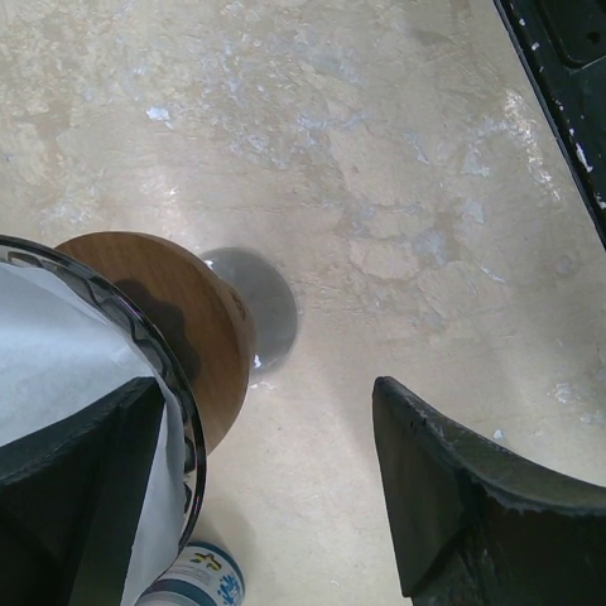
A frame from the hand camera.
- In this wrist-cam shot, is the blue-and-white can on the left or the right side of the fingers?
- Left.
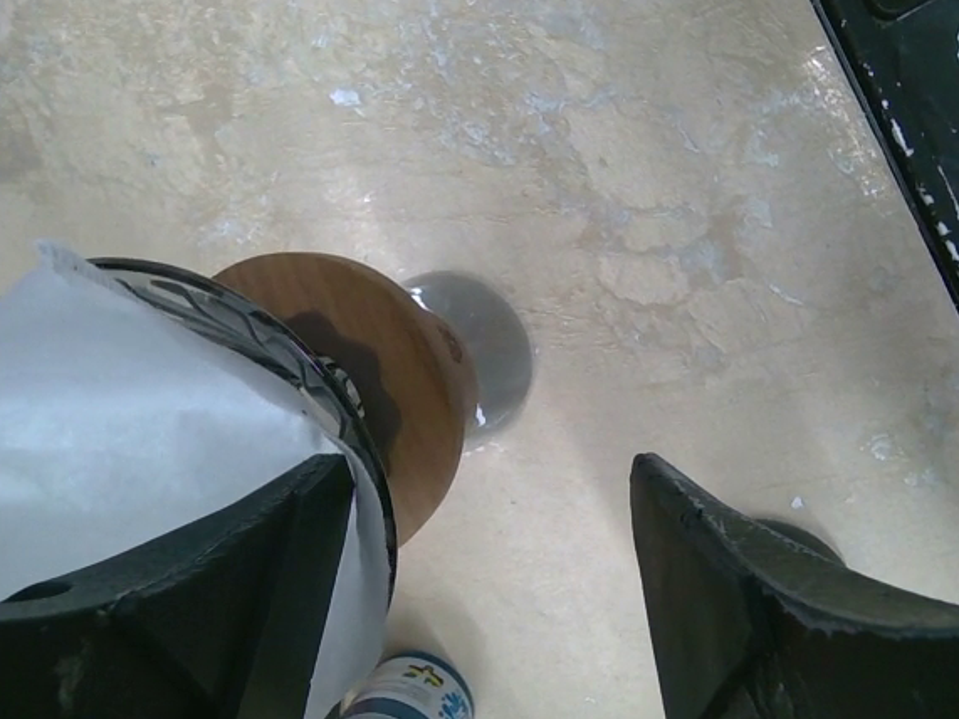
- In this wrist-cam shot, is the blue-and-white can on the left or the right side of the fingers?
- Left.
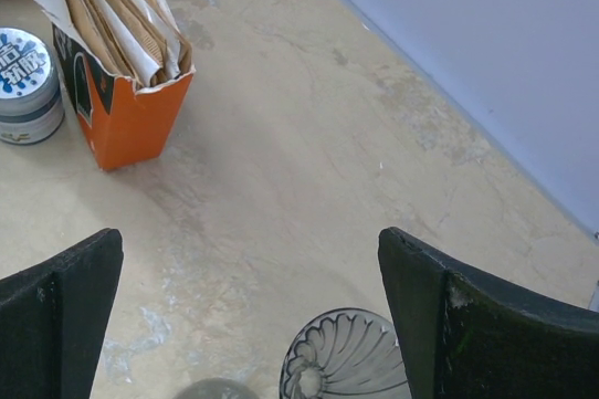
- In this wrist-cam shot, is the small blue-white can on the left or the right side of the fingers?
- Left.
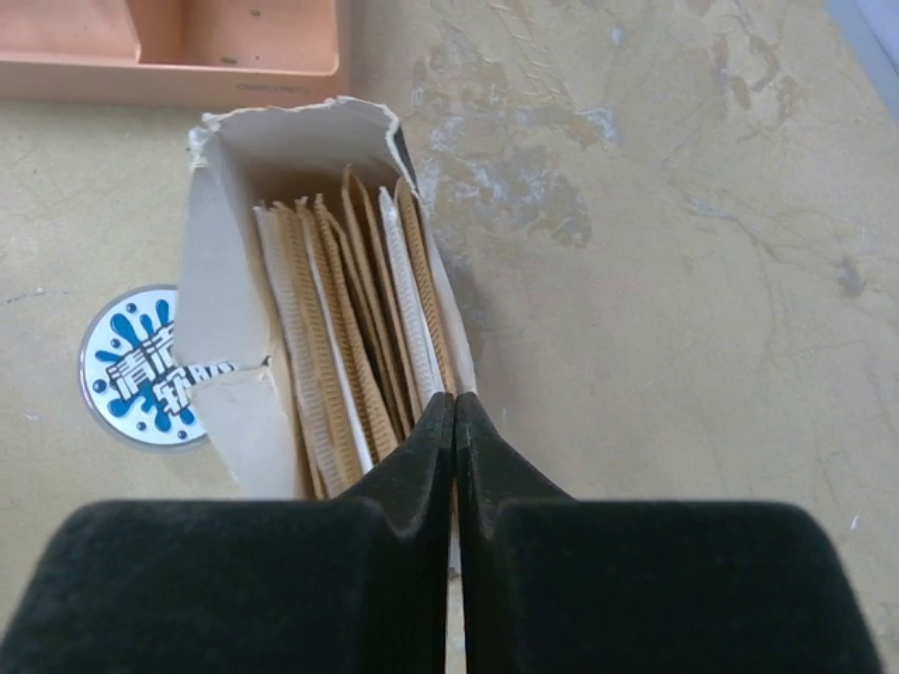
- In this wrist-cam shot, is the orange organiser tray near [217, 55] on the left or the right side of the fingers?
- Left.
